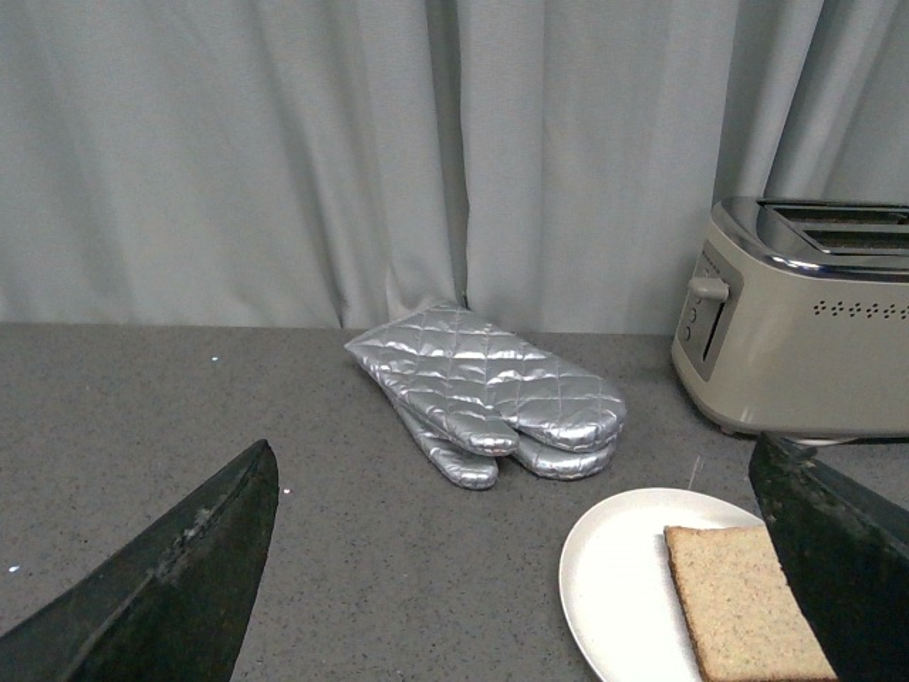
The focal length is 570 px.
Prompt: what in-plane offset gets the end effector aligned with the plate @ x=619, y=603 in the wrist cam view
Response: right 0.105 metres, down 0.279 metres

Prompt: Which horizontal and vertical shift centers the end effector on the bread @ x=749, y=632?
Response: right 0.177 metres, down 0.266 metres

Prompt: What's the range from the camera to the plate @ x=619, y=603?
Response: 0.389 metres

Prompt: How far ahead of your fingertips is the bread @ x=749, y=632, counting only the way the gripper faces?
Response: 0.139 metres

